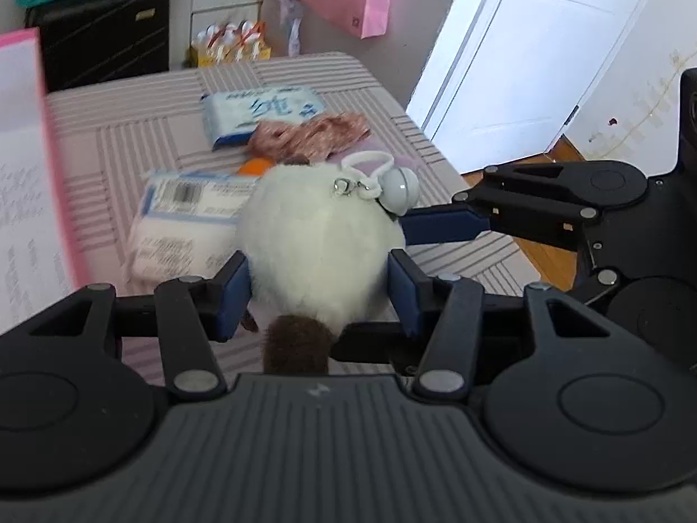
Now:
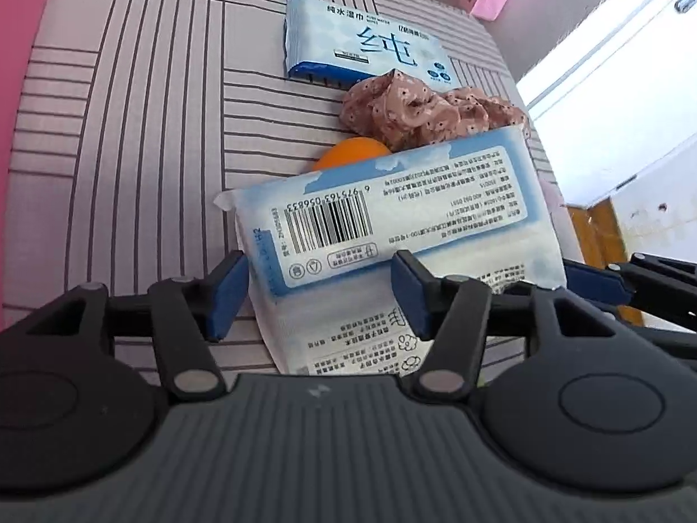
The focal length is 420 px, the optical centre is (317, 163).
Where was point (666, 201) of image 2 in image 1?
[614, 116]
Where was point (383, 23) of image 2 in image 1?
[266, 92]
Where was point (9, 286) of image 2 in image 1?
hidden
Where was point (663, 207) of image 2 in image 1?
[613, 122]
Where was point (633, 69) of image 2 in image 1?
[518, 22]
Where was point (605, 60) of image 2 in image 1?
[488, 26]
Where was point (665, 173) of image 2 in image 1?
[603, 92]
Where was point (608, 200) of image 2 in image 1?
[563, 137]
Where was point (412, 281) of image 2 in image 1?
on the gripper
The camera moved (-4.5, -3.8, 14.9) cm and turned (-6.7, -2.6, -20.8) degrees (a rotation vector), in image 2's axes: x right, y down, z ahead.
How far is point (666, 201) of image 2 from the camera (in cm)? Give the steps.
In image 1: (614, 116)
Lens distortion: too large to triangulate
Depth by eye ~ 115.8 cm
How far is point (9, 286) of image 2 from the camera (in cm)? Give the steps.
In image 1: hidden, so can't triangulate
Depth by eye ~ 12.9 cm
